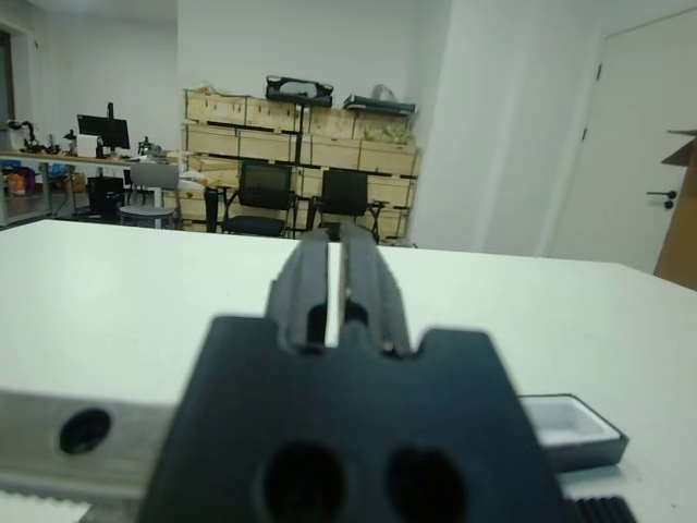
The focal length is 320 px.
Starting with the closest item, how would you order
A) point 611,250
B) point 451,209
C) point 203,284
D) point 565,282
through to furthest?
1. point 203,284
2. point 565,282
3. point 611,250
4. point 451,209

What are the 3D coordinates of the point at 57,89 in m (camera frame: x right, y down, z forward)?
(-3.092, -1.952, 3.513)

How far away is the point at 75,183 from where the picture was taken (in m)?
3.214

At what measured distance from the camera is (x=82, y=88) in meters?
3.532

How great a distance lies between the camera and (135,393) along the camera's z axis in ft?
0.790

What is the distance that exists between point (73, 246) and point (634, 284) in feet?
3.321

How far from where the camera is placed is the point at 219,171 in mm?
2974

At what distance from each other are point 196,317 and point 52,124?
15.666ft

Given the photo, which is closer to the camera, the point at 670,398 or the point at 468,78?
the point at 670,398

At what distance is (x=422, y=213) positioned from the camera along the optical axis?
2.942 m

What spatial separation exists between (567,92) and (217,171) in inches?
120.78

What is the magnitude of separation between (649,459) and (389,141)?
322.3cm

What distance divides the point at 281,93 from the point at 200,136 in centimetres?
84.5

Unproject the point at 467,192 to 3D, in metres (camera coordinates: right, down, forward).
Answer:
(1.210, -0.639, 2.874)

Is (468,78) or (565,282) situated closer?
(565,282)

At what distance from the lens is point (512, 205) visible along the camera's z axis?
112.42 inches

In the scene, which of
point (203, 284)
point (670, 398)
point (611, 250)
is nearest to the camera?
point (670, 398)

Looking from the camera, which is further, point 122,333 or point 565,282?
point 565,282

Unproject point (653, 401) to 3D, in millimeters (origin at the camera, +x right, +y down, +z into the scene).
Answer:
(297, 128, 286)

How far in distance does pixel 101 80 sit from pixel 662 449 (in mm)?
4848

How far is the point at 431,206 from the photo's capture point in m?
2.922

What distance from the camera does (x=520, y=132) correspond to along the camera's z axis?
269.5cm

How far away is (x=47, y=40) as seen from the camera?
3360 millimetres
